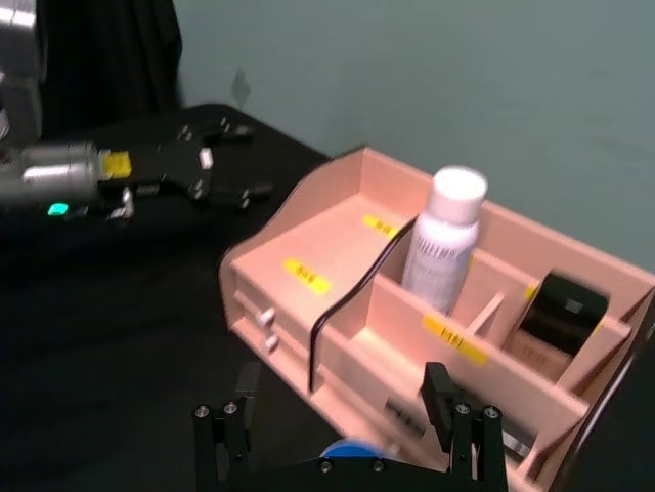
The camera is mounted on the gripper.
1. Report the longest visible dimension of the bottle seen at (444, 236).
My estimate is 10.1 cm.
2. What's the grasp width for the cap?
Close to 3.2 cm.
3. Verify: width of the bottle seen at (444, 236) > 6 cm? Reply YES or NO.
NO
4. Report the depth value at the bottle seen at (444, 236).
Depth: 27.0 cm.
